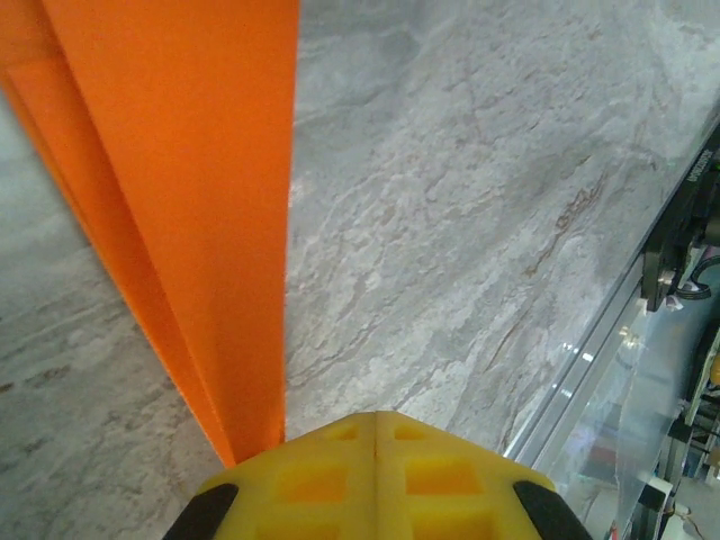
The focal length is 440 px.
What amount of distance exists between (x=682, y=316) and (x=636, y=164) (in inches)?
12.69

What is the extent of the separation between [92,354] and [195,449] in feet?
0.096

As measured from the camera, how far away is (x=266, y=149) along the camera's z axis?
0.079 m

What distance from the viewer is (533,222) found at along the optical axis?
0.163 m

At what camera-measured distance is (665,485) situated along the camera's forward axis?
2.248 feet

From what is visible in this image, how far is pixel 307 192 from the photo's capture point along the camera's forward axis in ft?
0.291

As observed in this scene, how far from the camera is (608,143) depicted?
0.645 ft

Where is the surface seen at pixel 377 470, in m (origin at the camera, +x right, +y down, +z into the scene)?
(0.002, 0.030, 0.066)

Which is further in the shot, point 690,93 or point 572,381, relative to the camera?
point 690,93

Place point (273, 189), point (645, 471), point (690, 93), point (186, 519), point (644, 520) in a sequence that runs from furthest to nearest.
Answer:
point (644, 520) → point (645, 471) → point (690, 93) → point (273, 189) → point (186, 519)

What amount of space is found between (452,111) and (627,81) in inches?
5.13

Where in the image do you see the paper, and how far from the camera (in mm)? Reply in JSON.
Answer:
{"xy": [191, 169], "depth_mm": 70}

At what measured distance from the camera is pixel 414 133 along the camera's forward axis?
0.348ft

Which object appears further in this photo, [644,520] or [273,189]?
[644,520]

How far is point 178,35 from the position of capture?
0.063m

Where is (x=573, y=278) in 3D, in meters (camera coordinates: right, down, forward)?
(0.099, 0.004, 0.209)

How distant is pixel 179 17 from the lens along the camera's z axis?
0.062 meters

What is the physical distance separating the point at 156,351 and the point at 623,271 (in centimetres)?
27.6
